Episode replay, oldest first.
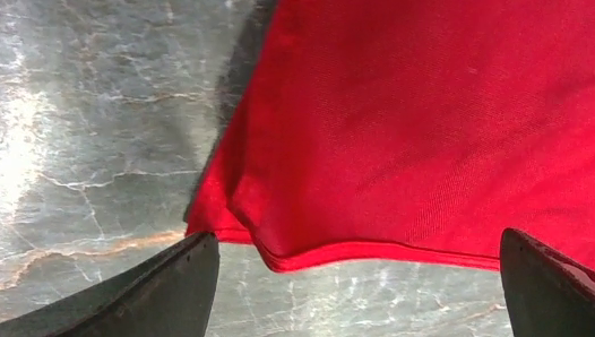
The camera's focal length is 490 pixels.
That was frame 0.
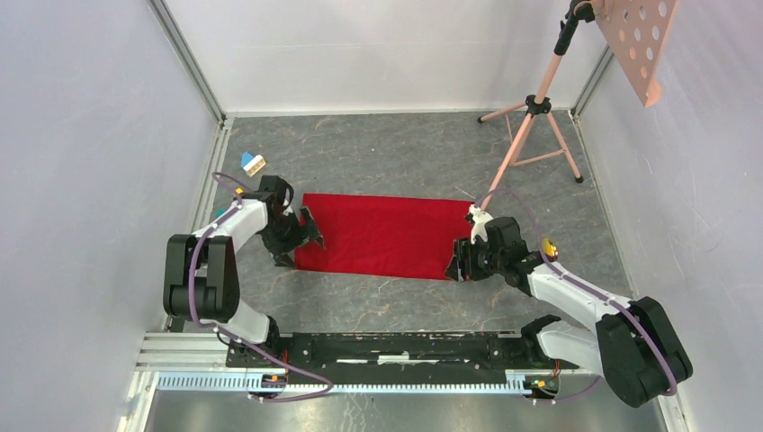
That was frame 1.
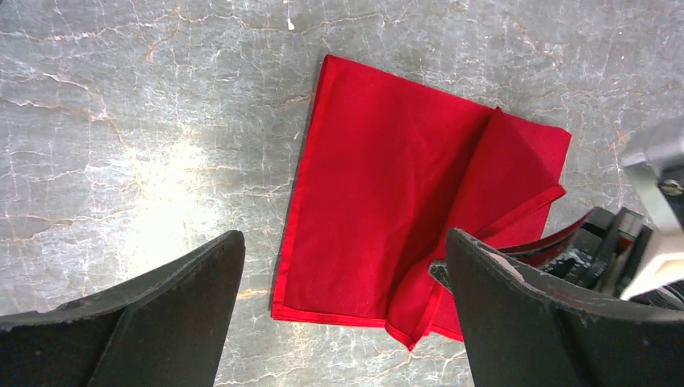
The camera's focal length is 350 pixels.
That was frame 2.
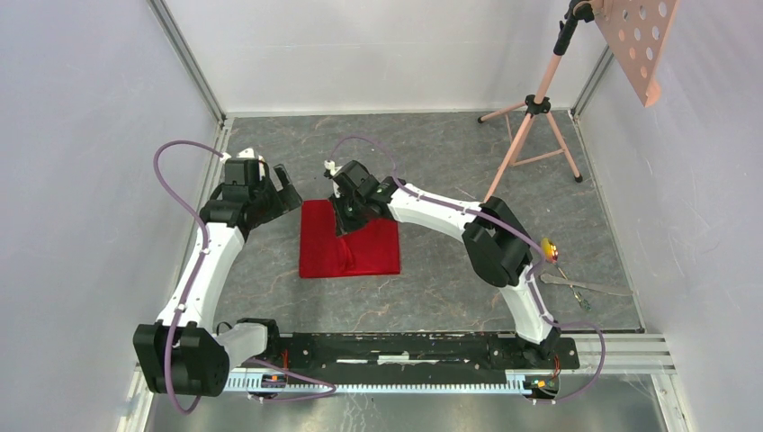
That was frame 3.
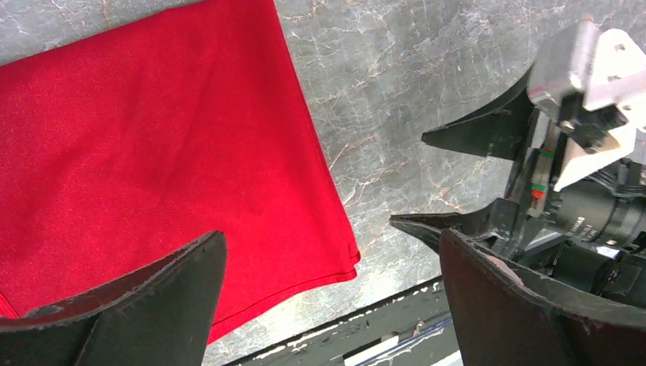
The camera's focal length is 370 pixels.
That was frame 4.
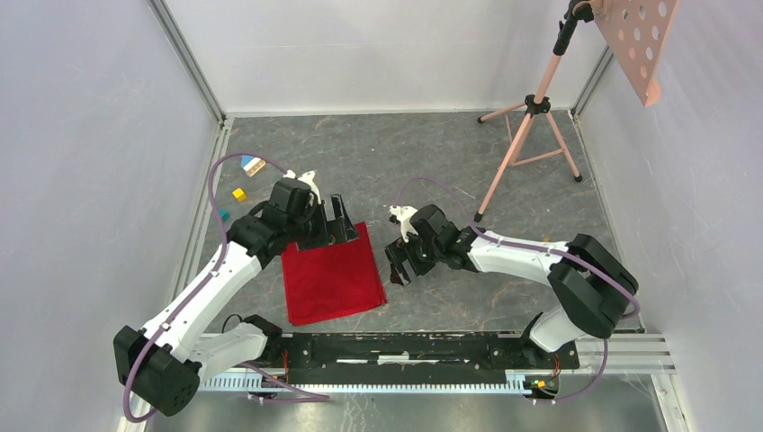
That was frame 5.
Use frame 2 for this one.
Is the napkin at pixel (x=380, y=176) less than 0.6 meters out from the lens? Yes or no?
yes

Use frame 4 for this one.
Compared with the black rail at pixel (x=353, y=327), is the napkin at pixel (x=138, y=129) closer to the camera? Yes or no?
yes

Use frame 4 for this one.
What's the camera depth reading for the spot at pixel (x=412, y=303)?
roughly 0.407 meters

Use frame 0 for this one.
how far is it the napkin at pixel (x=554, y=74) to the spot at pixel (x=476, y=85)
roughly 0.025 meters

